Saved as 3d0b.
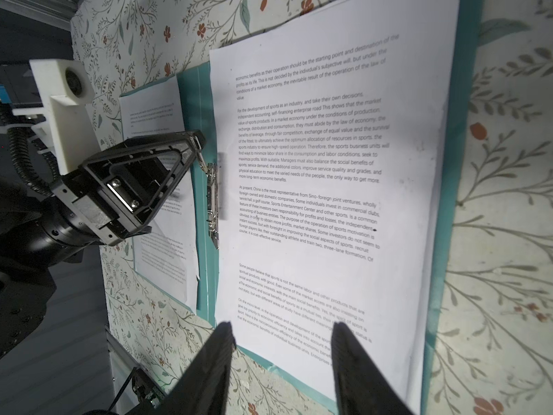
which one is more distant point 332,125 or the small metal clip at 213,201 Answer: the small metal clip at 213,201
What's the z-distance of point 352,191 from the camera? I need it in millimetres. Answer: approx. 174 millimeters
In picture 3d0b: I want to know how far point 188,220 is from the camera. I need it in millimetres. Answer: approx. 323 millimeters
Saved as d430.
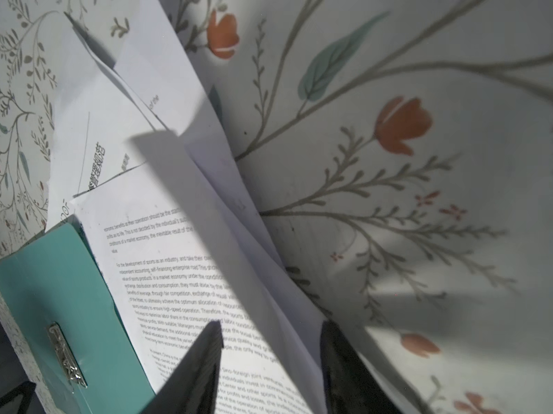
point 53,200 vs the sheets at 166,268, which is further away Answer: point 53,200
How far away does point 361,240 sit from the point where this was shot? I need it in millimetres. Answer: approx. 87 millimeters
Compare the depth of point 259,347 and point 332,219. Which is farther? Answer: point 259,347
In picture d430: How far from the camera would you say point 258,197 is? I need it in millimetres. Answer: approx. 104 millimeters
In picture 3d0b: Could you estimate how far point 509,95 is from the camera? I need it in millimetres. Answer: approx. 117 millimeters
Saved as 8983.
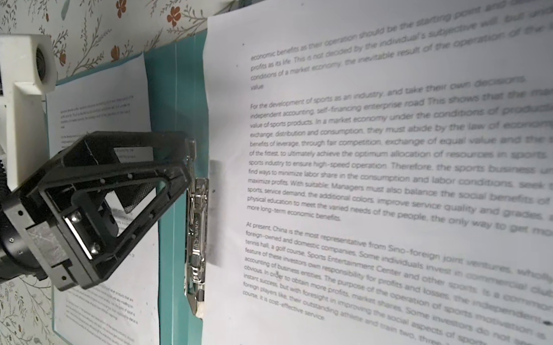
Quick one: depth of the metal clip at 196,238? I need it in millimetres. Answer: approx. 252 millimeters
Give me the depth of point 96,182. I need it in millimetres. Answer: approx. 179 millimeters
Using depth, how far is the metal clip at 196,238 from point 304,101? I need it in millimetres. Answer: approx. 120 millimeters
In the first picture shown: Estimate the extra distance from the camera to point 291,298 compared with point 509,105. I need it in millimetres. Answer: approx. 109 millimeters
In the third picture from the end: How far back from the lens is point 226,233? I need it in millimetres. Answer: approx. 271 millimeters
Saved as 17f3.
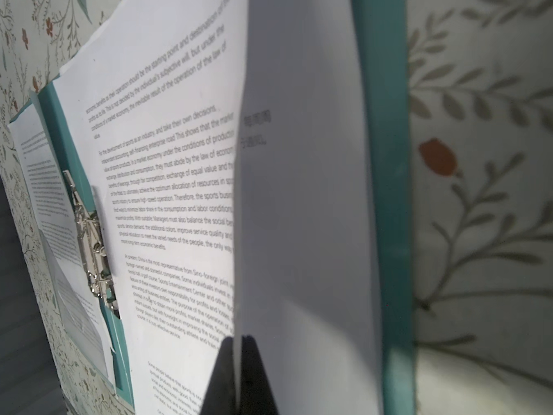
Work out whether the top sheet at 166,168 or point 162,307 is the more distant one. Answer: point 162,307
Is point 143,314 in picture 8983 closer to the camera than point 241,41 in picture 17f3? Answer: nope
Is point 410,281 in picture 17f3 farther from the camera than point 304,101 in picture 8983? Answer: nope
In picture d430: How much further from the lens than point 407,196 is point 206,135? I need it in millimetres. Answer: approx. 27 millimeters
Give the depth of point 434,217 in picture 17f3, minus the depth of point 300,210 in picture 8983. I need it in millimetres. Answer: -137 millimeters
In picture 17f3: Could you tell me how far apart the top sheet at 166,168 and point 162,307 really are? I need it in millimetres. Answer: approx. 91 millimeters
